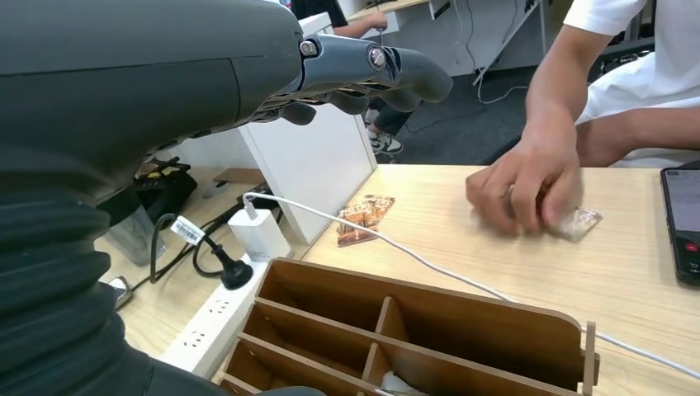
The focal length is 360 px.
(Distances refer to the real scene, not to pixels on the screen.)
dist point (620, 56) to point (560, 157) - 623 mm
